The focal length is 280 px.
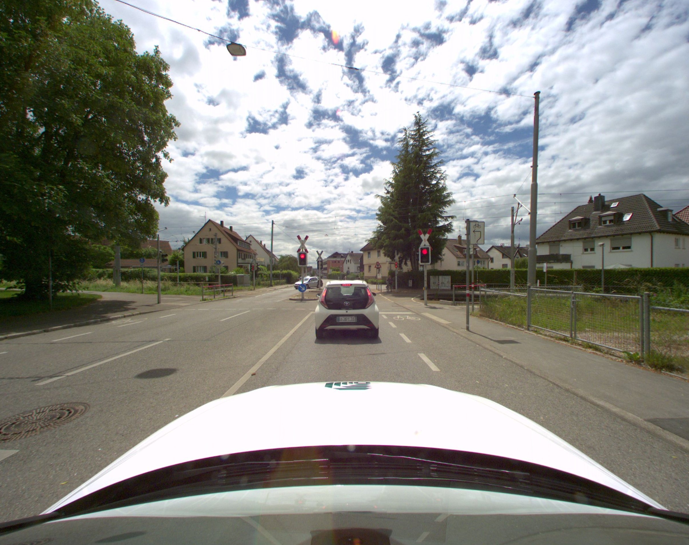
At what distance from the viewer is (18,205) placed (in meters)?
8.84

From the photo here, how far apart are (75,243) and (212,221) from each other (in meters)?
41.3

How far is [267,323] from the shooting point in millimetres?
9138

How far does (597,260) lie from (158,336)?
42.5m

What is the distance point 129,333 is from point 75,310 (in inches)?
289

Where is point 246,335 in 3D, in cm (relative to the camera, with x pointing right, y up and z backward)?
(-263, -165, -743)

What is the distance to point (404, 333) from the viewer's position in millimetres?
7460

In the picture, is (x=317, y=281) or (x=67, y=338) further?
(x=317, y=281)

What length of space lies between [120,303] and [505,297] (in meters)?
19.2

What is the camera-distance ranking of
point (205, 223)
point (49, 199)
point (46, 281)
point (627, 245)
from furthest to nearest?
1. point (205, 223)
2. point (627, 245)
3. point (46, 281)
4. point (49, 199)

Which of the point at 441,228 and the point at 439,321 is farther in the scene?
the point at 441,228

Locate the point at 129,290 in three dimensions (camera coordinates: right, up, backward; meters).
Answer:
(-18.67, -1.57, -24.18)

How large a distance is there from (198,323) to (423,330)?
7.45 m

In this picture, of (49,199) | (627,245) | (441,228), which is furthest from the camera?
(627,245)

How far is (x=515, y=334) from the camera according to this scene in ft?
23.0

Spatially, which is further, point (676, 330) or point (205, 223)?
point (205, 223)

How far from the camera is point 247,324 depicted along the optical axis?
912 cm

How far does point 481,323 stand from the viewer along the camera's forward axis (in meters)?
8.60

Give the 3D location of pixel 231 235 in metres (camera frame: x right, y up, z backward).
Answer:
(-24.05, 7.66, -59.30)

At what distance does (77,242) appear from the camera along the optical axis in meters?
17.4

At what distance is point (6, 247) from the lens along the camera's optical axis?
10494mm

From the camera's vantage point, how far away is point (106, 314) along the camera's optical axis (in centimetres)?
1145

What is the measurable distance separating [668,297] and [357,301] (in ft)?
38.6
